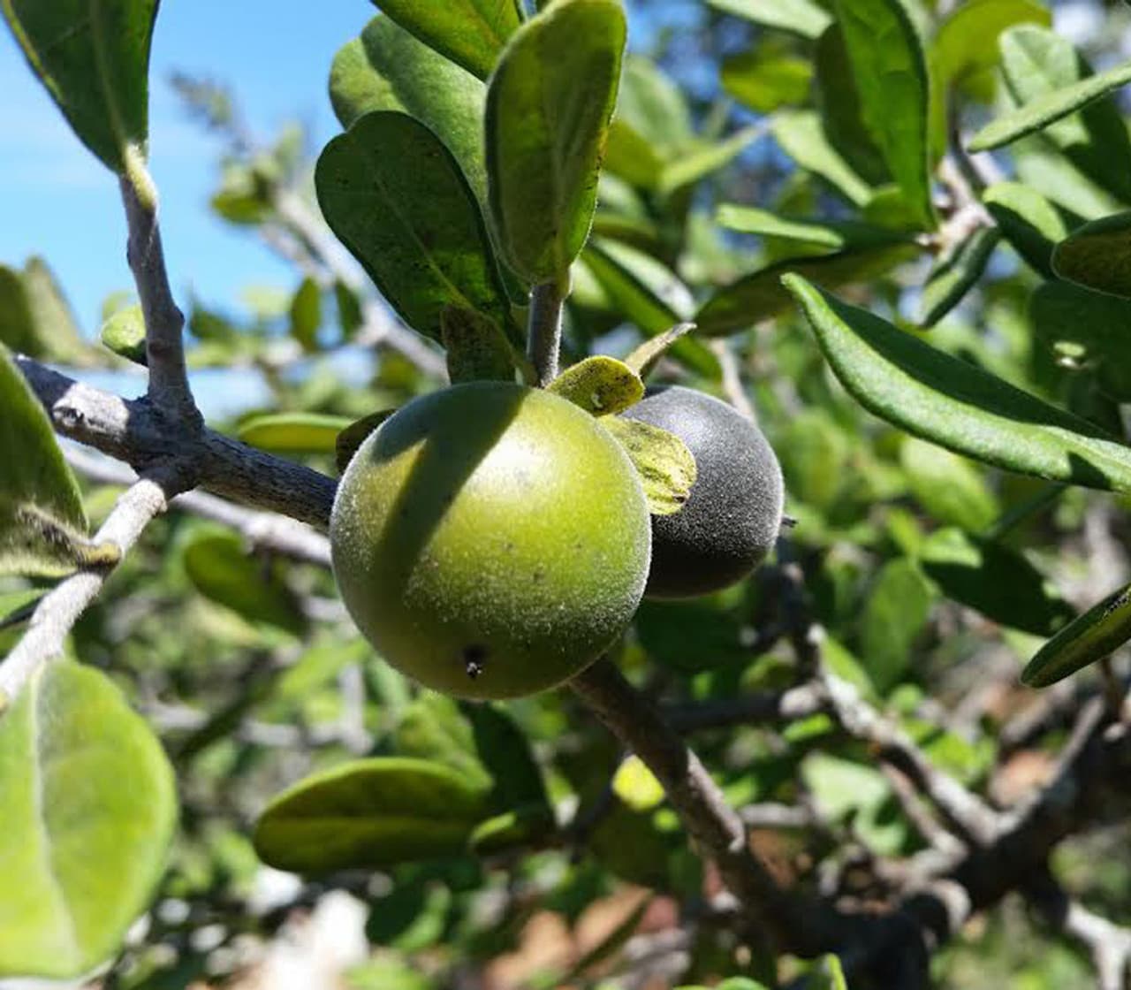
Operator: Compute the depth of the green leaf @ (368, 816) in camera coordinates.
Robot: 15.6 centimetres
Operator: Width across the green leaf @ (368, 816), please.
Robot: 0.9 centimetres
